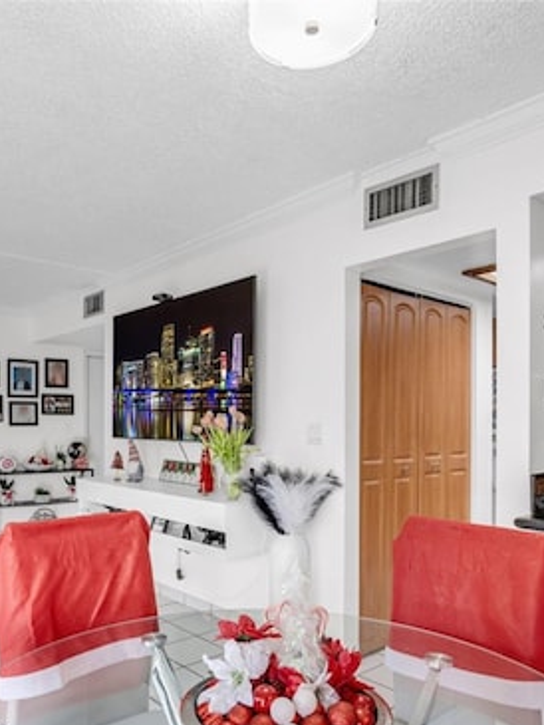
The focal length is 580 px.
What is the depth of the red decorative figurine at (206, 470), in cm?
380.7
